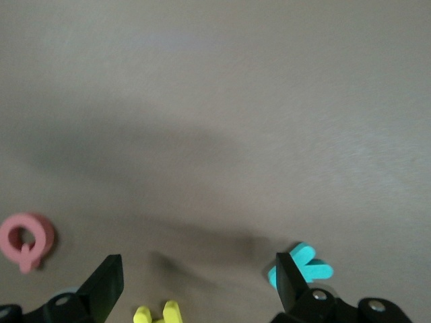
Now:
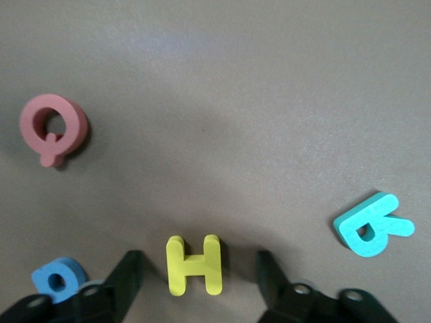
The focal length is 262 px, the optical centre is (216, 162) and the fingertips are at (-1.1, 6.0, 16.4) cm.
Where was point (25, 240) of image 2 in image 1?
out of view
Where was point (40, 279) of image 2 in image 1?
out of view
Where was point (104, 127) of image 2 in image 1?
[69, 228]
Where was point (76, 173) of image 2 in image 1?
[52, 270]
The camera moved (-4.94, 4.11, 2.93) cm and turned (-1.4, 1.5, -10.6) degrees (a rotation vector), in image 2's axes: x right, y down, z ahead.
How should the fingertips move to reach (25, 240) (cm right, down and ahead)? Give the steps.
Match in image 1: out of view, so can't triangulate
Estimated depth: about 15.1 cm
Right of the camera: about -11.2 cm
Down from the camera: about 4.6 cm
From the fingertips = (right, down, depth) - fingertips = (-11.2, 4.6, 15.1) - (-1.1, 6.0, 16.4) = (-10.1, -1.4, -1.3) cm
Between the fingers? no
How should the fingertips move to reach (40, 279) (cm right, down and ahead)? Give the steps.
Match in image 1: out of view, so can't triangulate
Estimated depth: about 14.5 cm
Right of the camera: about -9.9 cm
Down from the camera: about 6.6 cm
From the fingertips = (right, down, depth) - fingertips = (-9.9, 6.6, 14.5) - (-1.1, 6.0, 16.4) = (-8.8, 0.6, -1.9) cm
Between the fingers? no
